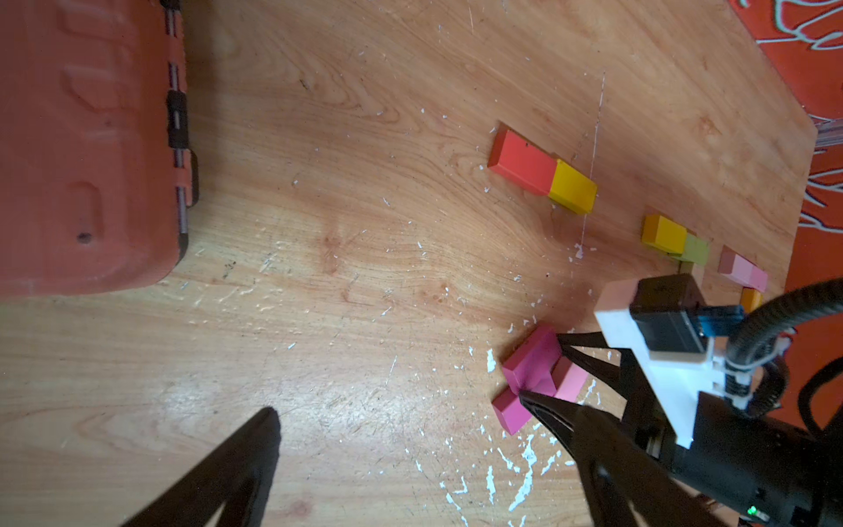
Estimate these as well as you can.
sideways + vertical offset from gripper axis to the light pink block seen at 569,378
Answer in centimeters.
13.8 right; 13.8 down
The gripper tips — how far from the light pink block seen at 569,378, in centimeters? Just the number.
23.9
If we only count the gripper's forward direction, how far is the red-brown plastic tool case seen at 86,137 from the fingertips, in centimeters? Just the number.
4.9
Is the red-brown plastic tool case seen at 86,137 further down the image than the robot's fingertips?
no
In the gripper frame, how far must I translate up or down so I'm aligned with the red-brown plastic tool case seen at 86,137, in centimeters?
7.6 up
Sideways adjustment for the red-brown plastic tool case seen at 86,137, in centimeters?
12.1 left
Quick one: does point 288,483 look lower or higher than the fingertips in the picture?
lower
